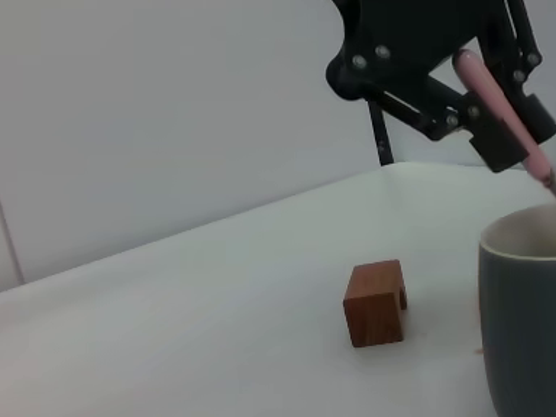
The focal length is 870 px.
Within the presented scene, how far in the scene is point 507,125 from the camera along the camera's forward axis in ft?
1.18

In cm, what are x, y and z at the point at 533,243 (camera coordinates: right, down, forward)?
(10.6, 1.5, 36.1)

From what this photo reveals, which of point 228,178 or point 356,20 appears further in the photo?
point 228,178

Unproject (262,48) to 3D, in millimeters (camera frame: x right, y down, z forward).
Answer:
(-16, -171, 930)

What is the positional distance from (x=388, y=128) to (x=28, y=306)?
1.485ft

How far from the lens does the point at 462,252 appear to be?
0.63 m

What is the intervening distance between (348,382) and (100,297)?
33.3 centimetres

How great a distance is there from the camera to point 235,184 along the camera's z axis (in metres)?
0.94

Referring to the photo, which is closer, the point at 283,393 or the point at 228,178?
the point at 283,393

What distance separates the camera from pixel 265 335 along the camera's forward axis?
56.4 centimetres

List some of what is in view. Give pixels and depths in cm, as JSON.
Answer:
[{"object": "pink spoon", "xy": [482, 84], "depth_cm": 35.5}]

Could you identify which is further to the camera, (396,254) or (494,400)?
(396,254)

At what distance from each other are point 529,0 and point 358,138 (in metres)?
0.29

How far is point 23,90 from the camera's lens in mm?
840

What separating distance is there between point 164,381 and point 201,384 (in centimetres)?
2.8

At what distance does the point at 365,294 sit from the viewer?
19.70 inches

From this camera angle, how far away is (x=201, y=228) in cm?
91.1

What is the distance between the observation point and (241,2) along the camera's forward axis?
0.91 m
